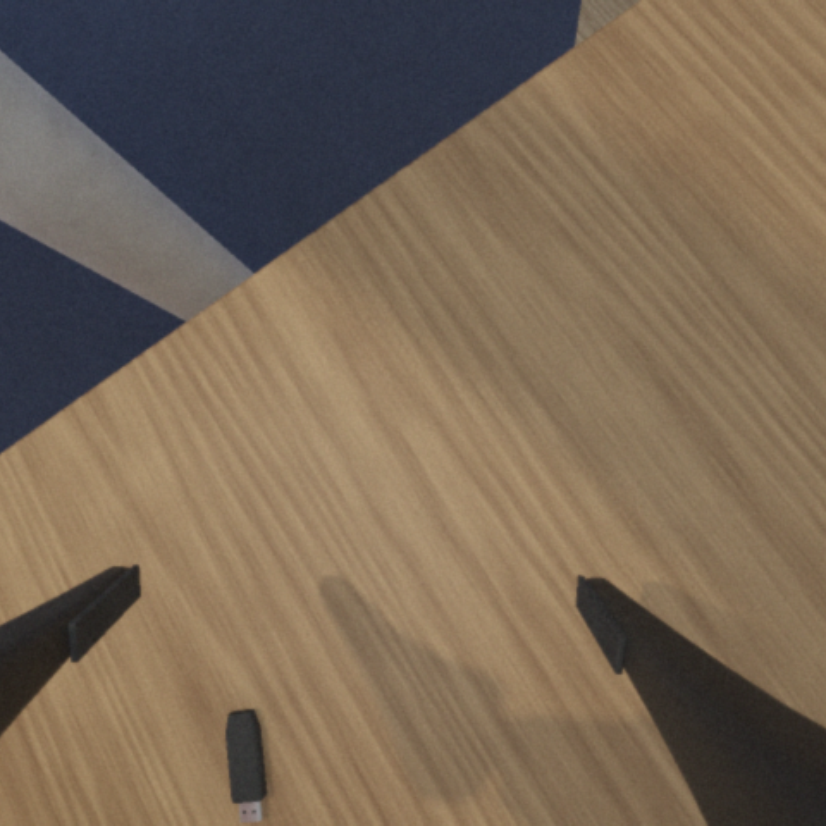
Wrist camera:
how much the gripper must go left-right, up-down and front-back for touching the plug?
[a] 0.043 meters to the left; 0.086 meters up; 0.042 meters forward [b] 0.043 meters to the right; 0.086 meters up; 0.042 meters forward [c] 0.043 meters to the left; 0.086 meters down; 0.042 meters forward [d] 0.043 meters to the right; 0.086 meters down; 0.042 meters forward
c
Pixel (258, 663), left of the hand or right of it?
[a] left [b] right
a
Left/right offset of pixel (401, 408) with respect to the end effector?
0.010 meters to the right
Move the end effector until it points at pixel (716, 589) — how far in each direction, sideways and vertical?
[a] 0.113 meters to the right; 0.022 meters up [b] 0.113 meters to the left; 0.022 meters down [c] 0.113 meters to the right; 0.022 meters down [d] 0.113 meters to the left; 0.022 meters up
c
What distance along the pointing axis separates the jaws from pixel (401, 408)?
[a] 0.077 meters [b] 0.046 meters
a
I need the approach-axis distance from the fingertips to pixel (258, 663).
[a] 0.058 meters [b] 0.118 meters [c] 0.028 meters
a
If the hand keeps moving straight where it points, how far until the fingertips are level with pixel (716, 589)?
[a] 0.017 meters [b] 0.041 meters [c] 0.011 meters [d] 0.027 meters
b
